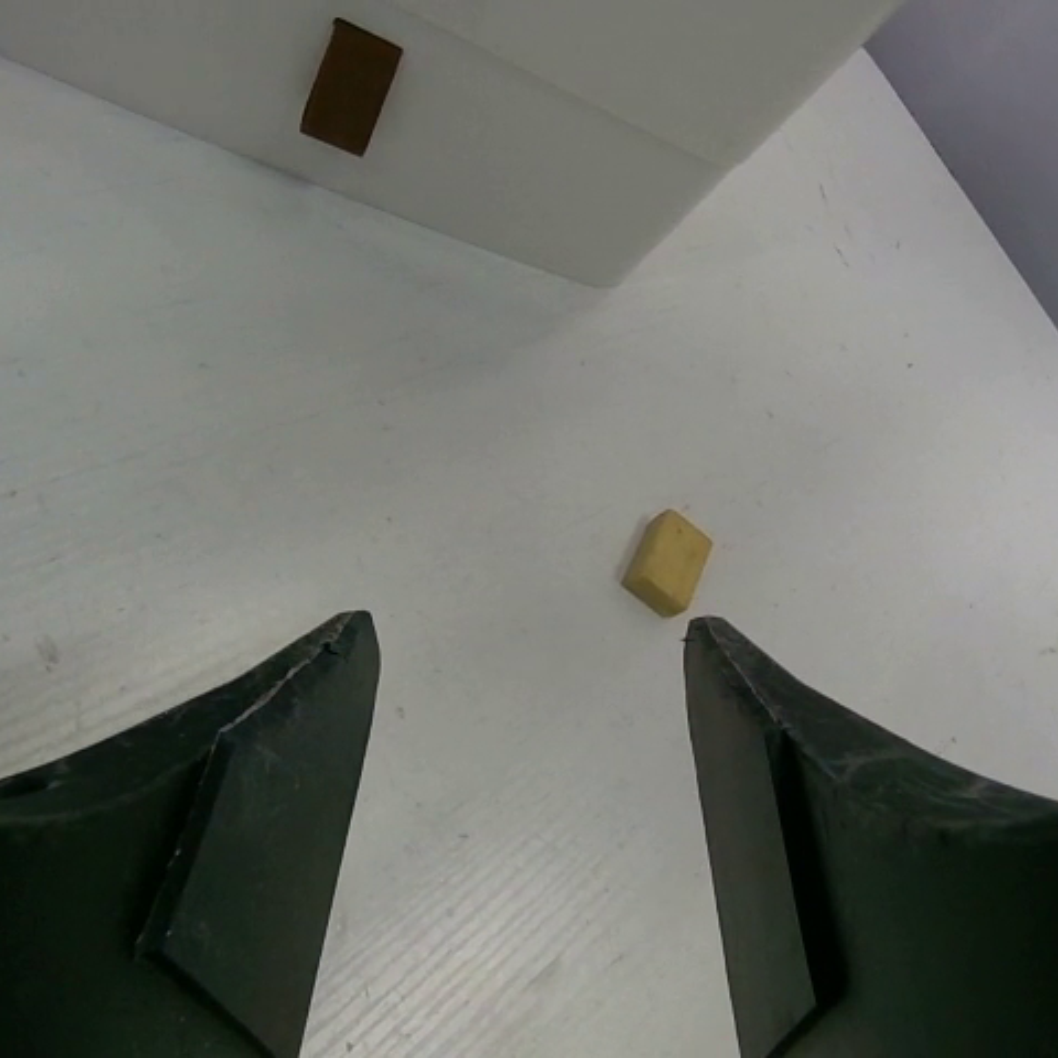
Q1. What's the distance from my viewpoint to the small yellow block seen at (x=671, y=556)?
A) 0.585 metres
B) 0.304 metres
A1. B

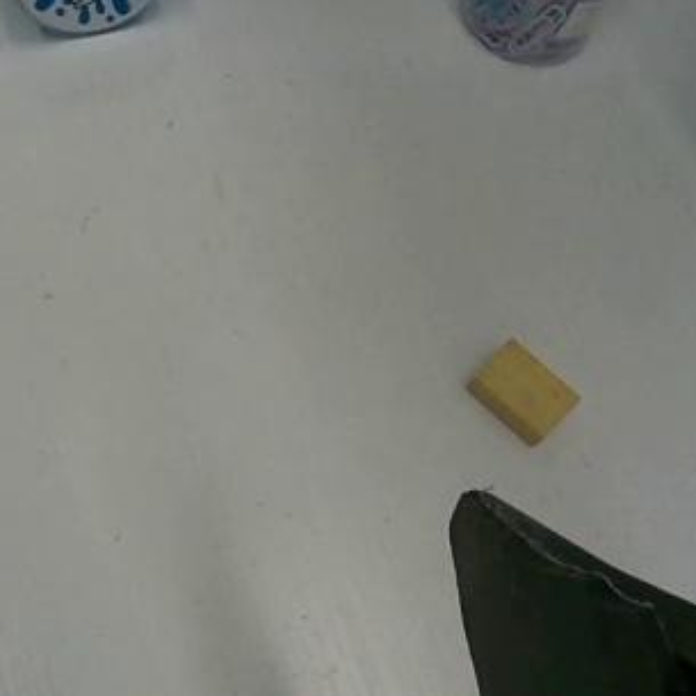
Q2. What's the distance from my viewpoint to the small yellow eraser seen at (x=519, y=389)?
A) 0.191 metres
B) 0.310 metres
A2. B

